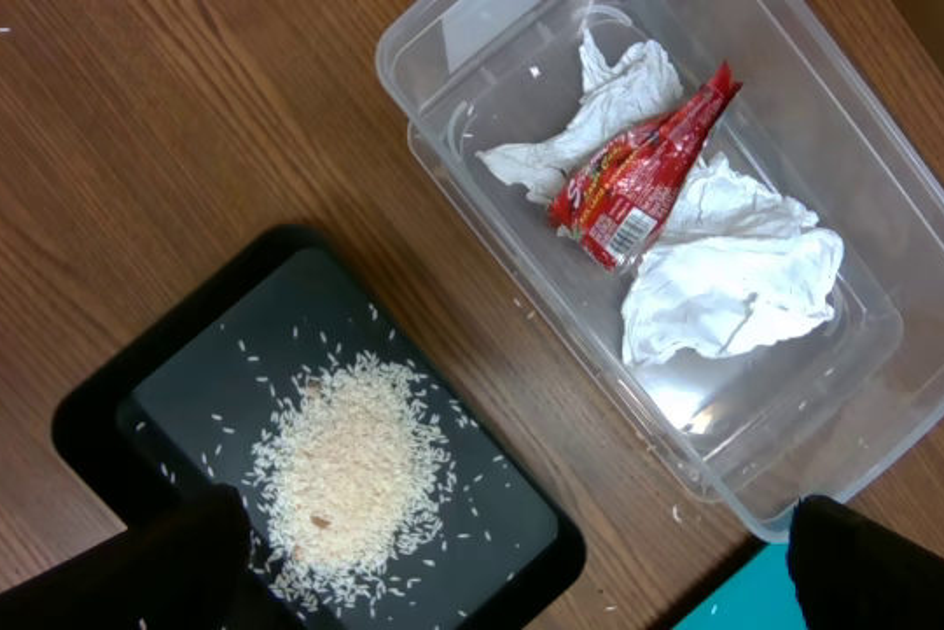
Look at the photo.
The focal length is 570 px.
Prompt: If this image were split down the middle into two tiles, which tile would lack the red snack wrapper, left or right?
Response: left

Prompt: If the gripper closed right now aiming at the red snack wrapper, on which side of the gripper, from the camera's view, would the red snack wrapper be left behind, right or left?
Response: right

